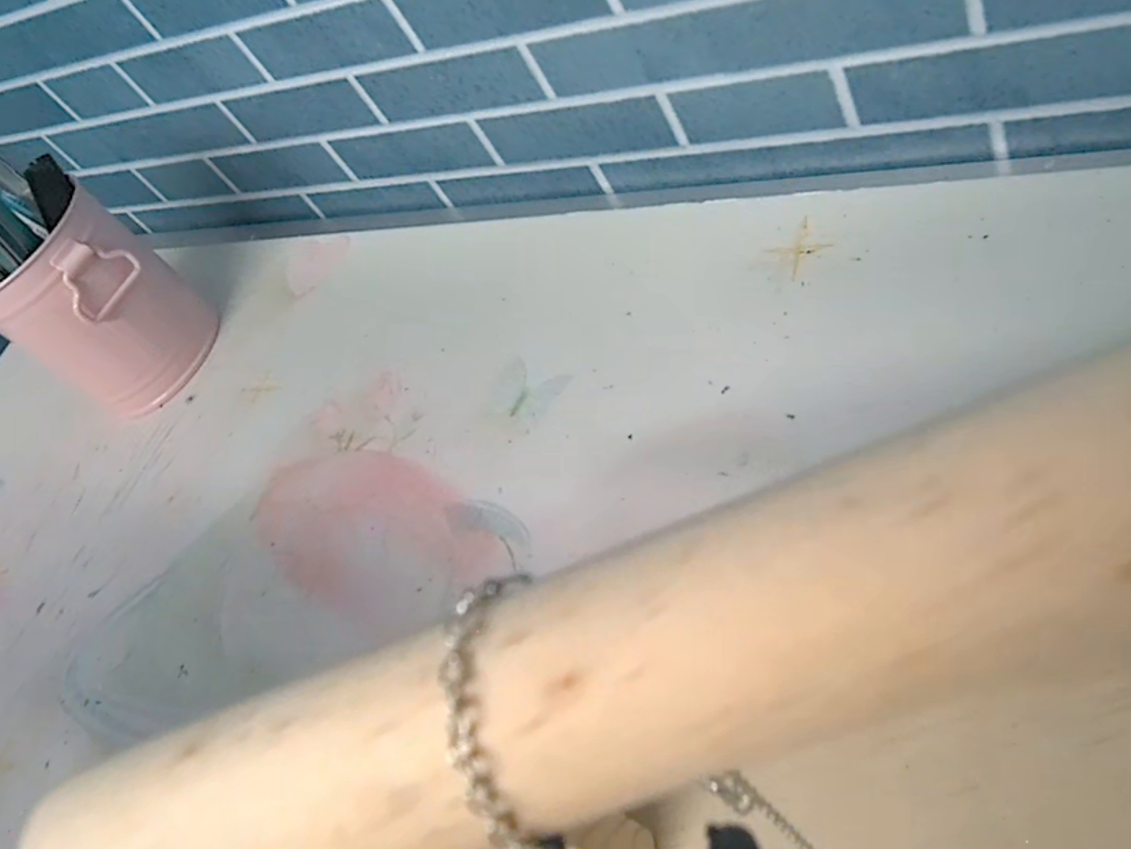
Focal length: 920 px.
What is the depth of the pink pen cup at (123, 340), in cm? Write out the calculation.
Physical size: about 11.3 cm
Endpoints: (31, 255), (177, 390)
Apparent size = sqrt((177 - 31)^2 + (390 - 255)^2) = 199 px
Distance from the camera = focal length * physical size / apparent size = 920 * 11.3 / 199 = 52.2 cm
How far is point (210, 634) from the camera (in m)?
0.46
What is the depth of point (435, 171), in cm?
58.8
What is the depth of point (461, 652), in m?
0.07
